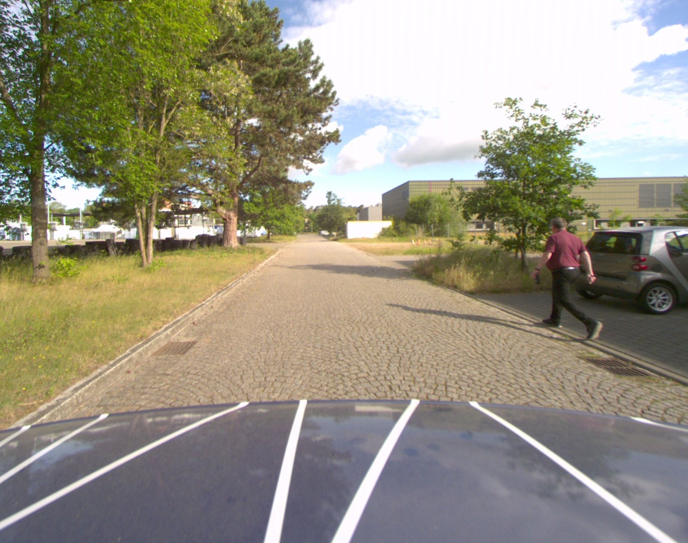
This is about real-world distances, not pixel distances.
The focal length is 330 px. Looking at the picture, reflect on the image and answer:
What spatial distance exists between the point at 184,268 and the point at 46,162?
18.2 ft

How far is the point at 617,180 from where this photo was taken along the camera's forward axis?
6514 cm

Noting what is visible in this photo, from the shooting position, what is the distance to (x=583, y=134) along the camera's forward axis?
9438 millimetres

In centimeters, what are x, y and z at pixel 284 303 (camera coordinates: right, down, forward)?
(-144, 75, 777)

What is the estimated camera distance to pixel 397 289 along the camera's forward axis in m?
9.92

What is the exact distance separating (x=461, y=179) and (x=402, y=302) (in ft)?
197

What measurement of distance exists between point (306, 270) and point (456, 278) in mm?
5868

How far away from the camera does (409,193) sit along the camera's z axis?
2459 inches

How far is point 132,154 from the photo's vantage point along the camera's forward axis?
29.5 ft

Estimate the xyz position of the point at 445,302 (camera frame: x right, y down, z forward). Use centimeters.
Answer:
(231, 70, 829)

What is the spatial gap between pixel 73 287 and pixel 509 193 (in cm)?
1199

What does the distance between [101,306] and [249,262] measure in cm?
916

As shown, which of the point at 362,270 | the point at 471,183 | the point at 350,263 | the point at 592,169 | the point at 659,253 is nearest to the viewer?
the point at 659,253

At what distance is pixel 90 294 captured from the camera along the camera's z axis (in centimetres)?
687

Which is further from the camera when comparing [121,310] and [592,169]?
[592,169]

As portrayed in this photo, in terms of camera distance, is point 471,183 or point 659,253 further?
point 471,183

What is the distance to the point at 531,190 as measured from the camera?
394 inches

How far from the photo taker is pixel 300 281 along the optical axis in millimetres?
10919

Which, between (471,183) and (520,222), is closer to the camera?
(520,222)

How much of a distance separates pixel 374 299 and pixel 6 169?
924 centimetres

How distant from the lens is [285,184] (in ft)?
80.6

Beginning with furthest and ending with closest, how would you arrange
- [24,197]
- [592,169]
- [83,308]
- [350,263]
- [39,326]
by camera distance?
[350,263] > [592,169] > [24,197] > [83,308] > [39,326]

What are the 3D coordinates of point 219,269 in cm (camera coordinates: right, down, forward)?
(-447, -8, 1136)
